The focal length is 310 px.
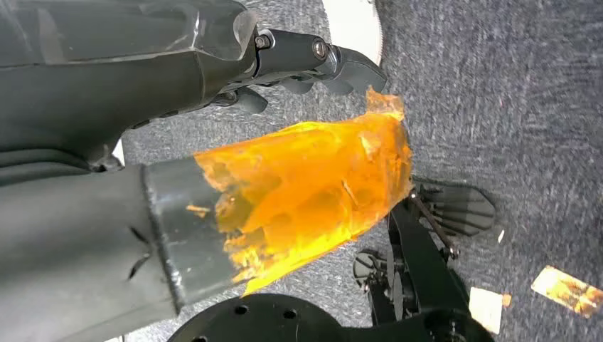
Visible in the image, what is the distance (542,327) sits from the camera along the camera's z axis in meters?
0.426

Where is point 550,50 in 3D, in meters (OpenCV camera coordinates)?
(0.289, -0.141, 0.353)

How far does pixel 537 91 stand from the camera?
1.207 feet

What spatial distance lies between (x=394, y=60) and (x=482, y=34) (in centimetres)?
11.3

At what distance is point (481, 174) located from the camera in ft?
1.384

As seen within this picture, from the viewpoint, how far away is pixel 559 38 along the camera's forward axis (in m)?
0.346

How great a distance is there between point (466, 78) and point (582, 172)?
17.6 cm

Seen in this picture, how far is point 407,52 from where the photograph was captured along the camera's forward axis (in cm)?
43.6

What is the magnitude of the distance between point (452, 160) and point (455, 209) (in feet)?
0.230

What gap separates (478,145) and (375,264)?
25.5 centimetres

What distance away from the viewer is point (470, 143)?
0.421m

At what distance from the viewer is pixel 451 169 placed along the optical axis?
441mm

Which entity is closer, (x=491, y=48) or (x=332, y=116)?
(x=491, y=48)

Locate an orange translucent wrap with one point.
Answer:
(313, 192)

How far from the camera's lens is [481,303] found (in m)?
0.464

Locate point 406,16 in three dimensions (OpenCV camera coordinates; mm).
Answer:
(147, -217, 426)
